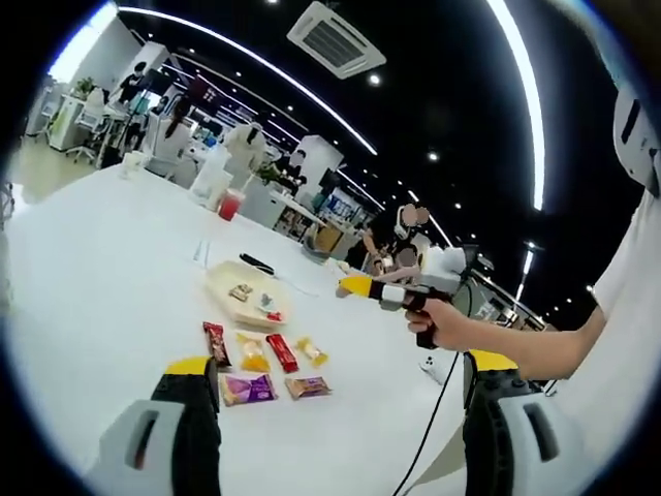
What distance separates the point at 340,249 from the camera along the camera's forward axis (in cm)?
511.7

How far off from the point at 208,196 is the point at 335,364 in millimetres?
808

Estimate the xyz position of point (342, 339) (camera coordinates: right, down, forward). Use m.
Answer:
(0.014, 0.233, 0.569)

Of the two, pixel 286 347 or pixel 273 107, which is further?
pixel 273 107

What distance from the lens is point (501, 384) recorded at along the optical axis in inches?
2.38

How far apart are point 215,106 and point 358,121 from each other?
2847 millimetres

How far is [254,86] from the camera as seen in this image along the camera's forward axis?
4035 mm

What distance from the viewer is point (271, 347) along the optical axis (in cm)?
37.7

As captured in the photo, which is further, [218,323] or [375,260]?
[375,260]

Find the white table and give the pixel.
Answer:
(93, 280)

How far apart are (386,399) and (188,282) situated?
19.86 inches

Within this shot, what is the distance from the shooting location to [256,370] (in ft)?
0.983

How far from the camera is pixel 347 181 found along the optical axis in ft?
18.773

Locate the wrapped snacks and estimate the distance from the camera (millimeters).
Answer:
(263,364), 312 millimeters

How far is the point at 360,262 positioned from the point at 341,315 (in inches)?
41.89

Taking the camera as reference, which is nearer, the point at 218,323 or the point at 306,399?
the point at 306,399

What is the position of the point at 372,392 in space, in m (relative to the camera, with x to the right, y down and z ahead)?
(0.079, 0.307, 0.415)

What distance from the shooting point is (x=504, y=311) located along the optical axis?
4681 millimetres

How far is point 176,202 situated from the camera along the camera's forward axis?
642 mm
